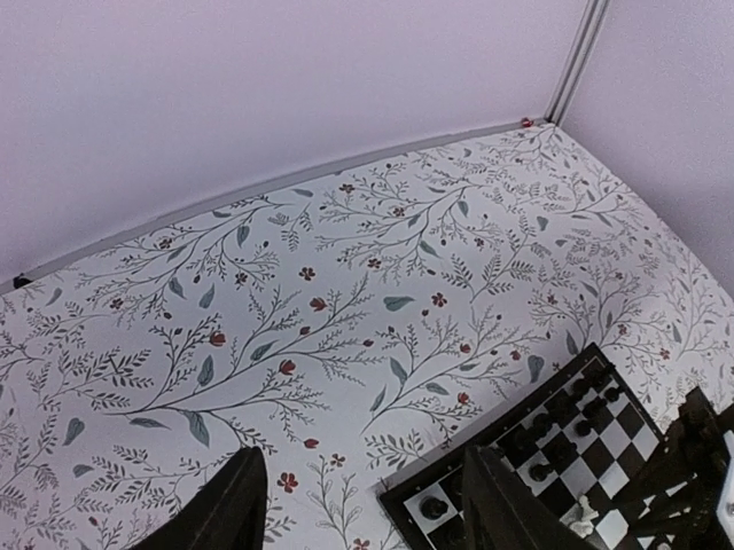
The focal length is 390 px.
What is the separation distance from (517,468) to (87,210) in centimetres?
53.4

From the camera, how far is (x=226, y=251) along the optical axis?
16.45 inches

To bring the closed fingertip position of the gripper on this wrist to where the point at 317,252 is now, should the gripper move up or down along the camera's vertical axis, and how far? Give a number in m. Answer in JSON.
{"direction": "up", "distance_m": 0.071}

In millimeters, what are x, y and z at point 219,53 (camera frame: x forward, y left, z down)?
(351, 151, -228)

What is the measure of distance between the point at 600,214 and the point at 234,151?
0.541m

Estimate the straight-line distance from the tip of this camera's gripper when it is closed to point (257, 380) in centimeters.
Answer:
26.2

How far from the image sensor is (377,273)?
0.420 m

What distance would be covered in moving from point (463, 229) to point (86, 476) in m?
0.489

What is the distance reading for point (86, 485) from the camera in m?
0.247

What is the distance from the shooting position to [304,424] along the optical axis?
0.315 meters

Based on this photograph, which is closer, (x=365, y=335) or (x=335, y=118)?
(x=365, y=335)

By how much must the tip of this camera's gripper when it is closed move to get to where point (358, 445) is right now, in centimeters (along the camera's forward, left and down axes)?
(21.5, 0.4, 9.6)

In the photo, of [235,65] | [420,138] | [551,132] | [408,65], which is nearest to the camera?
[235,65]

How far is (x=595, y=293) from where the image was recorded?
43.5 centimetres

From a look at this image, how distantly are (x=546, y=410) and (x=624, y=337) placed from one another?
0.566 feet

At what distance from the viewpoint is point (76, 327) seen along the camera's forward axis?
0.337 meters

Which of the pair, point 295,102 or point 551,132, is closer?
point 295,102

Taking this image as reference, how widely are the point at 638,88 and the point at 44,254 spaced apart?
981 millimetres

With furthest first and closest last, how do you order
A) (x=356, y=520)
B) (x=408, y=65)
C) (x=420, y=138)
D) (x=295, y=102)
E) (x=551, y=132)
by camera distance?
(x=551, y=132), (x=420, y=138), (x=408, y=65), (x=295, y=102), (x=356, y=520)

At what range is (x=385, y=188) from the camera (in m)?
0.506

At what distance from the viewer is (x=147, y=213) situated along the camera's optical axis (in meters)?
0.446

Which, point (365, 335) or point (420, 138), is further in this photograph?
point (420, 138)

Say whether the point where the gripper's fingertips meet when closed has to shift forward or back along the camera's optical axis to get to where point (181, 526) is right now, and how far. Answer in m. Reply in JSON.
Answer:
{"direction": "back", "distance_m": 0.038}

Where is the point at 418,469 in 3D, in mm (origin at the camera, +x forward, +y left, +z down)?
(299, -46, 168)

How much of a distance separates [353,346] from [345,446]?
0.096 m

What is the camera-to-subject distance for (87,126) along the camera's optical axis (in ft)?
1.058

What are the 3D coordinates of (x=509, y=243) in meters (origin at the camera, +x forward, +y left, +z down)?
(0.470, -0.184, -0.033)
